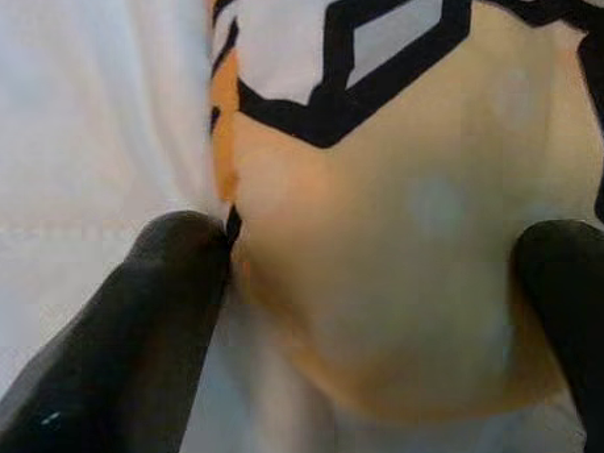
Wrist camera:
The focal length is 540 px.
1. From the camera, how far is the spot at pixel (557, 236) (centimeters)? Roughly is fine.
around 9 cm
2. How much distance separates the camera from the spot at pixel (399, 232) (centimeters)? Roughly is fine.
around 9 cm
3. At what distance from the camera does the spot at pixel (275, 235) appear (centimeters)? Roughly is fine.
around 9 cm
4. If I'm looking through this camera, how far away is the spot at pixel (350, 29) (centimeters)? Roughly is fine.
around 9 cm
